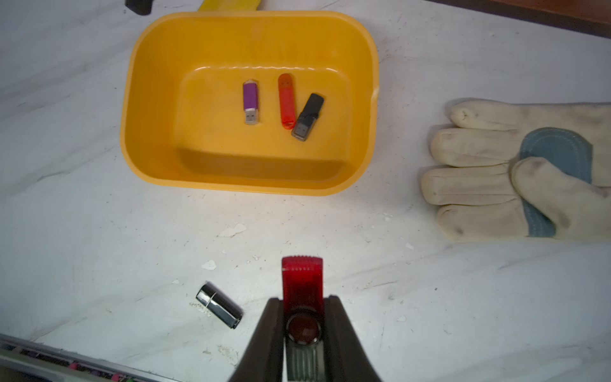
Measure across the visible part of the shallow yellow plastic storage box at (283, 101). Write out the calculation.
True span ≈ 25.4 cm
Edges: (126, 91), (376, 107)
Apparent span = sqrt((376 - 126)^2 + (107 - 91)^2) = 251 px
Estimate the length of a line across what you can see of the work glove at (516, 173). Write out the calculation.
True span ≈ 13.4 cm
Edges: (516, 105), (516, 237)
Apparent span = 237 - 105 = 132 px
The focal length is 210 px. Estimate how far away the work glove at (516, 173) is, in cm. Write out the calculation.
Distance from the camera = focal length * true span / apparent span = 210 * 13.4 / 132 = 21.3 cm
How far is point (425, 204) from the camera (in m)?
0.24
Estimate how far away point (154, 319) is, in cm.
26.0
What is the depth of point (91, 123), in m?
0.30
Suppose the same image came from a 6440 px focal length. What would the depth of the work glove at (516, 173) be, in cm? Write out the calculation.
Distance from the camera = focal length * true span / apparent span = 6440 * 13.4 / 132 = 653.8 cm
